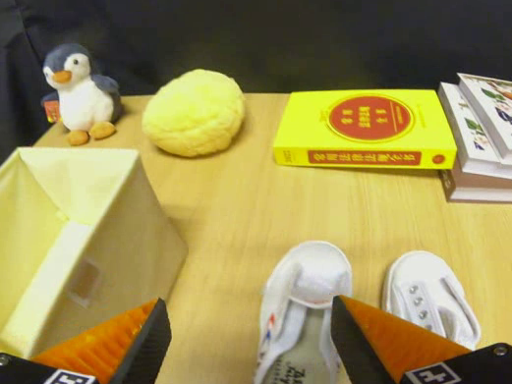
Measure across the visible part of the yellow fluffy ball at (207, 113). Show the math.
True size ≈ 16.0 cm
Endpoints: (142, 113), (245, 113)
Apparent size = 245 - 142 = 103 px
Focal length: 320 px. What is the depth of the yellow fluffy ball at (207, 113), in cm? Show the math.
Depth = focal length · true size / apparent size = 320 · 16.0 / 103 = 49.7 cm
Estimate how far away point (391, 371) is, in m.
0.076
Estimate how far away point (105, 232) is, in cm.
22.9
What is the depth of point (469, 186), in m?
0.367
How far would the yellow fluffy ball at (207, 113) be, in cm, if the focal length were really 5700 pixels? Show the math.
Depth = focal length · true size / apparent size = 5700 · 16.0 / 103 = 885.4 cm
